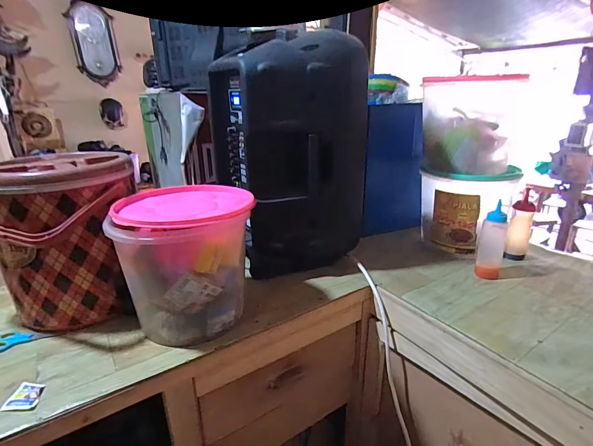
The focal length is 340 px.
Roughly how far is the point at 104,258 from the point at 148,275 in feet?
0.54

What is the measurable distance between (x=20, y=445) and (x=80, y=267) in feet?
0.93

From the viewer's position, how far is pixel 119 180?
696 mm

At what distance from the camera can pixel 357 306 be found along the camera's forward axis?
80.9 centimetres

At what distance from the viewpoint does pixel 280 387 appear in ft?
2.50

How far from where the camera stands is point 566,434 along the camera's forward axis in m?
0.52

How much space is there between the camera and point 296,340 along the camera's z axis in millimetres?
730

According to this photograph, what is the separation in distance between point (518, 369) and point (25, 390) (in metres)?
0.80

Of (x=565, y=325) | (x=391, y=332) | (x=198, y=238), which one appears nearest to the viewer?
(x=198, y=238)

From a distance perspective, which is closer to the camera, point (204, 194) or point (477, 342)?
point (477, 342)

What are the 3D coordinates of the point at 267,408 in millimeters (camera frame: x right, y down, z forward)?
(-66, 414, 768)

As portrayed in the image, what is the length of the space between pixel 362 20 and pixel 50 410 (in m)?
1.48

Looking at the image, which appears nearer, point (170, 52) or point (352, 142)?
point (352, 142)

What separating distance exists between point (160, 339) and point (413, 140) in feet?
2.77

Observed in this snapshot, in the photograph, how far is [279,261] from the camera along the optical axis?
84.4 centimetres

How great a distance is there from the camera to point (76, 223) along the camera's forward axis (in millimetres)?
627

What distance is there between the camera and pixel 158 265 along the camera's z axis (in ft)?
1.89

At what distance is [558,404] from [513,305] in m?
0.24

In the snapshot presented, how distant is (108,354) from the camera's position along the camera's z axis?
61.8 centimetres

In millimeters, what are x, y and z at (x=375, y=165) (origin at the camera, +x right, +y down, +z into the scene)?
(245, -178, 1071)

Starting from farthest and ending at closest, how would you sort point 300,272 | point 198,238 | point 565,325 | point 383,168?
point 383,168
point 300,272
point 565,325
point 198,238

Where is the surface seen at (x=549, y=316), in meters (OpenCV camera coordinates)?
(0.502, 0.185, 0.683)

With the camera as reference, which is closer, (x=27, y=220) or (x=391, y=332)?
(x=27, y=220)
